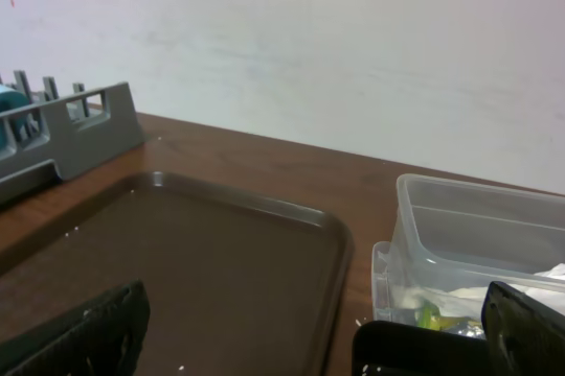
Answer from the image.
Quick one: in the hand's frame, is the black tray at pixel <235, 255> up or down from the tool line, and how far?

Down 14.0 centimeters.

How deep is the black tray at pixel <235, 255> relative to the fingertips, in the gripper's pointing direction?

Around 21.8 centimeters.

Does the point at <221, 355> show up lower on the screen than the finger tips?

Yes.

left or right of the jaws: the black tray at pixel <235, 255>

Left.

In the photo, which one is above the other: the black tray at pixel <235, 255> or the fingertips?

The black tray at pixel <235, 255>.

